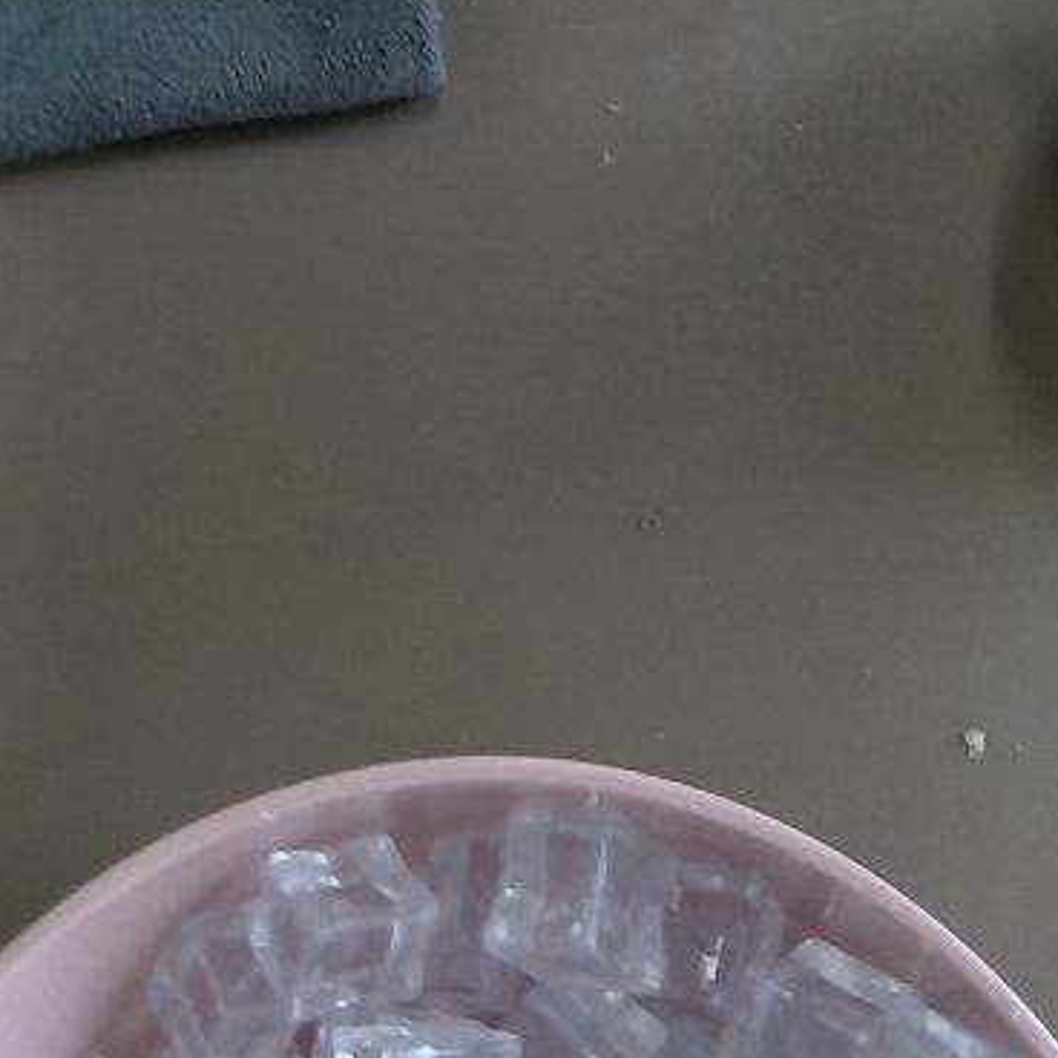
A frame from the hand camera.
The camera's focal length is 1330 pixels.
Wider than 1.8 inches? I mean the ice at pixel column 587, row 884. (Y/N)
N.
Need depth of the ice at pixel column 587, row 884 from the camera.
Roughly 20.2 centimetres.
